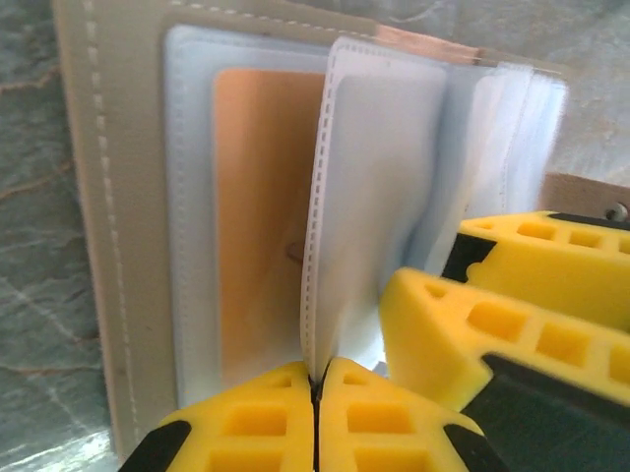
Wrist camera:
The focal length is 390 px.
If the camera wanted to lean toward the card holder at (x=89, y=197), which way would it lean, right or left?
Answer:
left
If the camera pans left, will the card holder at (x=89, y=197) drift toward the middle of the frame?
Answer:
yes
